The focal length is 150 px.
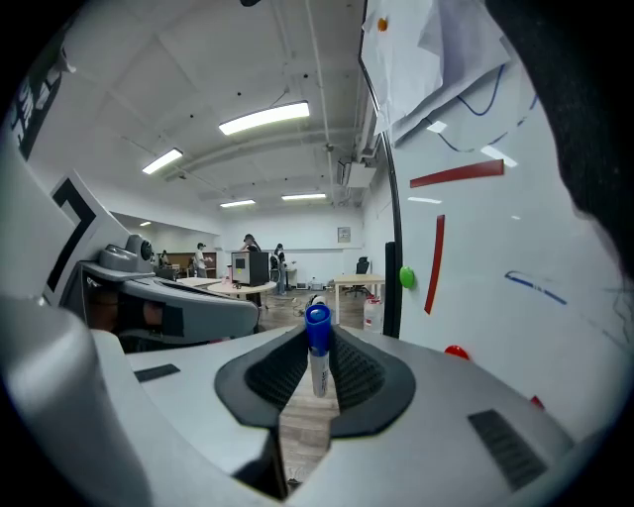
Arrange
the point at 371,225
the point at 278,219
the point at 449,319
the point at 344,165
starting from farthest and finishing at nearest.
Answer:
1. the point at 278,219
2. the point at 371,225
3. the point at 344,165
4. the point at 449,319

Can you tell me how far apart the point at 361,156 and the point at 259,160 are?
7.304 feet

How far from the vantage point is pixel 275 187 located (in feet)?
13.750

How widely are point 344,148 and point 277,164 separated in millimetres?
1580

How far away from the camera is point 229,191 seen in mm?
4269

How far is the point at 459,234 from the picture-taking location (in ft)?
0.323

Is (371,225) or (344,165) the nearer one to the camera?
(344,165)

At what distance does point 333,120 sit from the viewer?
6.689 ft

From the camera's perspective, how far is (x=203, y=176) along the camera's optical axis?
327.0 cm

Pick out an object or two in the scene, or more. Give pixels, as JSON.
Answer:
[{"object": "blue-capped marker", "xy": [318, 366]}]

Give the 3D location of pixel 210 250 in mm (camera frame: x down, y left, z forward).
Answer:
(-110, 4261, 5101)

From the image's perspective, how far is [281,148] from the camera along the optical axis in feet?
8.248

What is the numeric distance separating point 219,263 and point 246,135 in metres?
4.613

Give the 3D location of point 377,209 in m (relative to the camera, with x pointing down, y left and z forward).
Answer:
(-0.974, -1.304, 3.167)

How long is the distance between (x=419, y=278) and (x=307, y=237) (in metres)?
4.731

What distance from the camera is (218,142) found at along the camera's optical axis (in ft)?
7.632

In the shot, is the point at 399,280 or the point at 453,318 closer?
the point at 453,318

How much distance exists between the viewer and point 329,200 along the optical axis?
4624 millimetres
